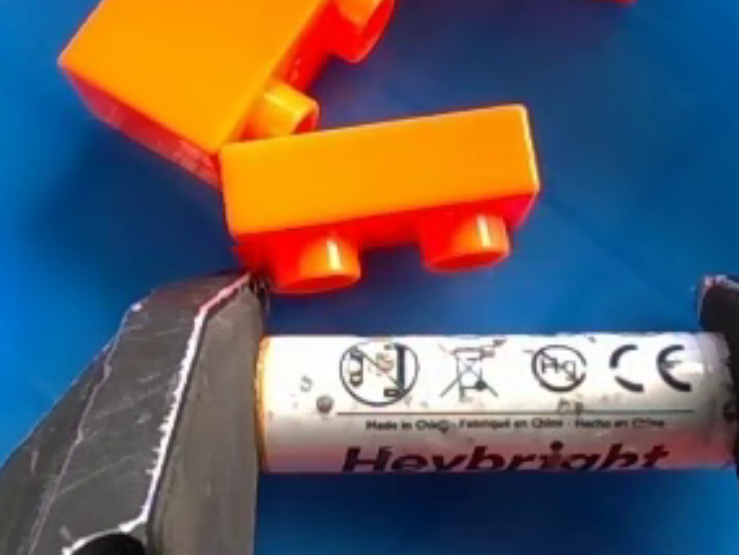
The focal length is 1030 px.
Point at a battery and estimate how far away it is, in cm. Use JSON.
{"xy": [493, 403], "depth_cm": 9.6}
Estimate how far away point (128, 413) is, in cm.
7.4
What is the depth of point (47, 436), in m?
0.073
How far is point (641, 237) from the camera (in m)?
0.112
